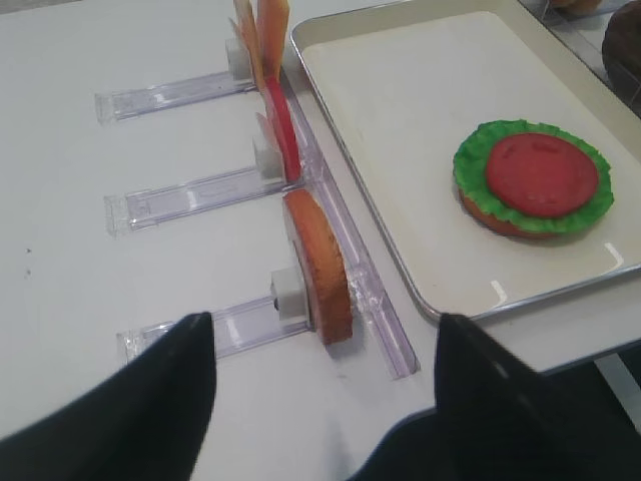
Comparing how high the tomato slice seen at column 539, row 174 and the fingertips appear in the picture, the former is higher.
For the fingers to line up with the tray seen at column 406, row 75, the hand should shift 0.088 metres to the right.
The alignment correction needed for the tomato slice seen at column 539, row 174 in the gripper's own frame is 0.167 metres to the right and 0.036 metres down.
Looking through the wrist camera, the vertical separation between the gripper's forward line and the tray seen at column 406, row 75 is 0.023 metres up.
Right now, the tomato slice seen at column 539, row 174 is 0.308 metres from the gripper tips.
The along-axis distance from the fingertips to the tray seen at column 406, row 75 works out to 0.408 metres.
